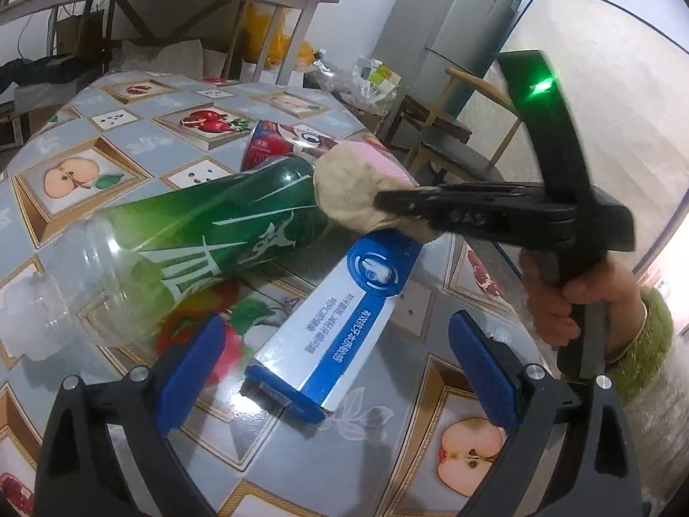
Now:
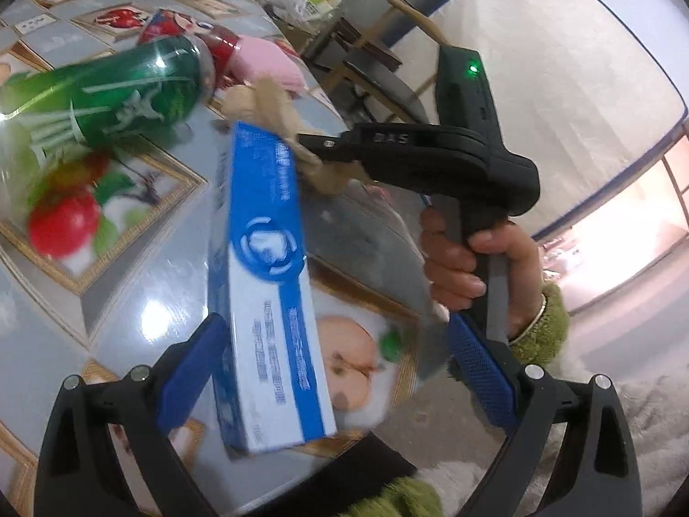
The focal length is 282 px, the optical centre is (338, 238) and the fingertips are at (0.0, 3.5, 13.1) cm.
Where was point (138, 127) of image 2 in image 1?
[270, 255]
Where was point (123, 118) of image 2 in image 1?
[258, 249]
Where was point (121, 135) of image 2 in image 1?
[254, 263]
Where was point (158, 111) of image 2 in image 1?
[291, 239]
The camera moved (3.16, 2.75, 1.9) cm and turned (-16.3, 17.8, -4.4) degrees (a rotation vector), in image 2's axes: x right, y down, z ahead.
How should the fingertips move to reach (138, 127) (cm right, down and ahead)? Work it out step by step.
Match in image 1: (270, 255)
Lens distortion: too large to triangulate
Estimated depth ~ 13.5 cm
Right of the camera ~ -12.7 cm
Down from the camera ~ -7.0 cm
Offset = (right, down, depth) - fingertips = (-12.7, -7.0, 13.5) - (0.0, 3.5, 13.1) = (-12.7, -10.5, 0.4) cm
Between the fingers? no
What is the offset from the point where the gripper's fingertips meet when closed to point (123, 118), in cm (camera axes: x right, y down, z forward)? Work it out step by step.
Match in image 1: (258, 249)
Lens distortion: too large to triangulate
Estimated depth ~ 11.6 cm
Right of the camera ~ -12.4 cm
Down from the camera ~ -7.0 cm
Offset = (right, down, depth) - fingertips = (-12.4, -7.0, 11.6) - (0.0, 3.5, 13.1) = (-12.4, -10.5, -1.5) cm
Between the fingers? no
